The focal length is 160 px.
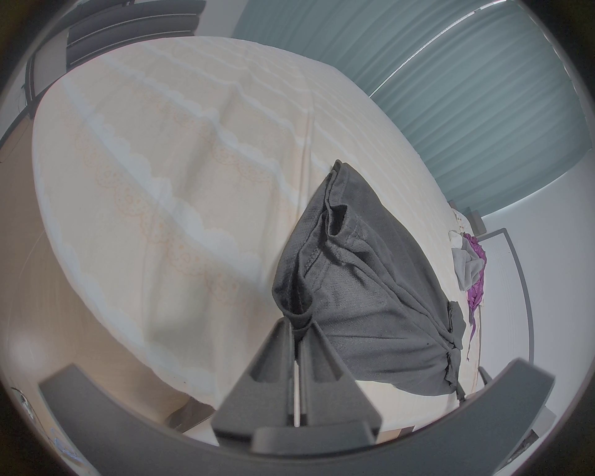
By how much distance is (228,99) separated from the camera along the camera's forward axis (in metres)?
0.132

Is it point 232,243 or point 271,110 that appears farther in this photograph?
point 271,110

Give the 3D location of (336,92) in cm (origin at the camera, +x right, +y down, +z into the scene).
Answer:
(11.9, -43.7, 37.2)

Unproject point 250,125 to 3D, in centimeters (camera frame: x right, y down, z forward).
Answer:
(-4.5, -11.1, 13.4)

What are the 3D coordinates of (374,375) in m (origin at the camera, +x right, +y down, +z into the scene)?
(0.082, 0.146, 0.128)

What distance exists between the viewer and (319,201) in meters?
0.148

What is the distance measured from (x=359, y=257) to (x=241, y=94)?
0.744 feet

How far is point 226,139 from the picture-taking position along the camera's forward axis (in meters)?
0.114

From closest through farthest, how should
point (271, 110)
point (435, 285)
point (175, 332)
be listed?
point (175, 332), point (271, 110), point (435, 285)

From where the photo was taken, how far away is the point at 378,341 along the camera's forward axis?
134mm

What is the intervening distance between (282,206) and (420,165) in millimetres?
1025

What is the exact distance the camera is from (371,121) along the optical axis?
43.6 centimetres

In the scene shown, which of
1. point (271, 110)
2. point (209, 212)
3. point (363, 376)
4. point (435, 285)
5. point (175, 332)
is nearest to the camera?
point (175, 332)

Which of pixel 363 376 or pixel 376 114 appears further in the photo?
pixel 376 114

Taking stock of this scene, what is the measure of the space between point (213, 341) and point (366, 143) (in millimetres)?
390

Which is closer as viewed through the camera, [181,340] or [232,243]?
[181,340]

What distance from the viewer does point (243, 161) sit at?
117mm

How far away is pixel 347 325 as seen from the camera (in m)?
0.123

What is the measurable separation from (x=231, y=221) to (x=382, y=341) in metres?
0.180

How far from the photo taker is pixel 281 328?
75 mm

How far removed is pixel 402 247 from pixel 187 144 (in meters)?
0.265

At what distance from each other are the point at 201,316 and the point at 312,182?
5.73 inches

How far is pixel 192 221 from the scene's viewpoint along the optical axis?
8.6 centimetres
